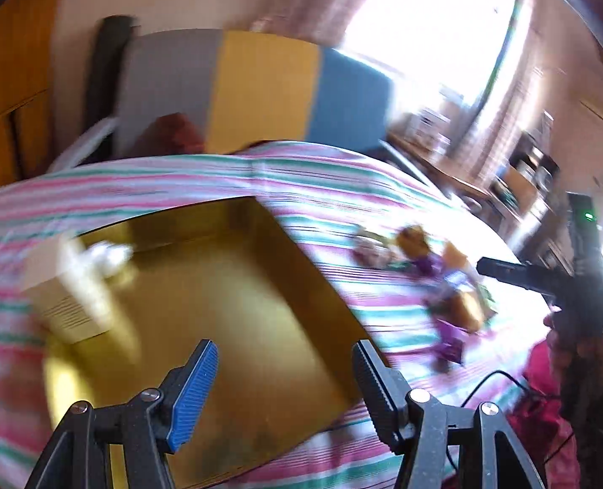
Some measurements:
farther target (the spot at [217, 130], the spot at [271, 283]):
spot at [217, 130]
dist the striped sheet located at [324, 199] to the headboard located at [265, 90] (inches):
25.0
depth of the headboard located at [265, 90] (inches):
33.3
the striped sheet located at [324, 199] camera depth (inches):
19.5
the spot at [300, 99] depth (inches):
35.4
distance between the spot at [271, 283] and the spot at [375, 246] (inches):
6.9
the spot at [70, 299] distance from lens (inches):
5.6
